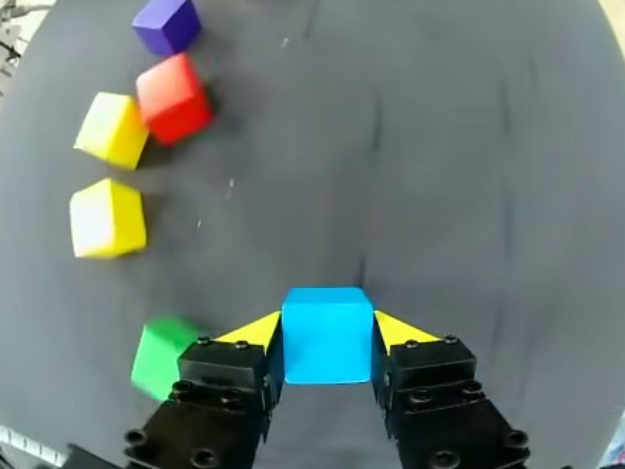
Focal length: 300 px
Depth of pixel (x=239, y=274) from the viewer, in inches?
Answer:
5.7 in
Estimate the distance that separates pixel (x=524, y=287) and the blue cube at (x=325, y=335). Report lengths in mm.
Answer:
125 mm
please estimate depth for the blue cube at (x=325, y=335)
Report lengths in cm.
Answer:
9.3 cm
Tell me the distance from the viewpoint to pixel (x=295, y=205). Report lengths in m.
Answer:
0.147 m
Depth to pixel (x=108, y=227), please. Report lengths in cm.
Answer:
11.8 cm
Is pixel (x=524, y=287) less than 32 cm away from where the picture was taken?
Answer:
yes
